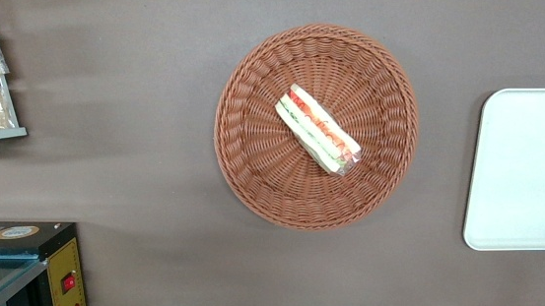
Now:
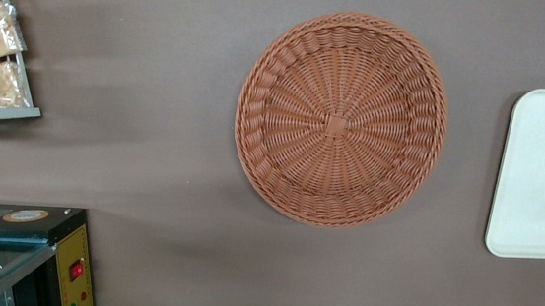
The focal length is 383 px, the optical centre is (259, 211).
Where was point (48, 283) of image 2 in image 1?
[41, 297]
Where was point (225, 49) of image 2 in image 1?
[202, 63]
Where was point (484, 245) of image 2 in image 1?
[462, 240]
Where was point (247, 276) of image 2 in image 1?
[236, 281]
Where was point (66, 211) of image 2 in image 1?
[56, 225]
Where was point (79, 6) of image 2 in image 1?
[58, 27]
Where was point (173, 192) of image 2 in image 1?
[159, 202]
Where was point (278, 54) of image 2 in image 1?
[252, 66]
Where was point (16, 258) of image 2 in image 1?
[8, 274]
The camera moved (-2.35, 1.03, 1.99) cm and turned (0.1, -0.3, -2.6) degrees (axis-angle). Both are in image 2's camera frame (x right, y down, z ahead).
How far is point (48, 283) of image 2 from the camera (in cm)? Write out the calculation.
Match in image 1: (41, 297)
Lens distortion: small
With the camera's turn undone = (41, 297) rotated by (-0.1, 0.3, 2.6) degrees = (40, 288)
Parallax in x = 40 − 48 = -8 px, too small to triangulate
Depth ≈ 52.9 cm
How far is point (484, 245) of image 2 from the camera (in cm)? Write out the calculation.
Match in image 1: (462, 240)
Lens distortion: small
With the camera's turn undone = (462, 240) rotated by (-0.1, 0.3, 2.6) degrees = (463, 250)
Parallax in x = 463 − 484 = -21 px
Pixels from centre = 463 − 259 = 204 px
Depth = (focal length × move right − pixels from centre × move ahead) ÷ parallax = (383 × (-2.35) − 204 × 1.99) ÷ (-21) = (-900.05 − 405.96) ÷ (-21) = -1306.01 ÷ (-21) = 62.2 cm
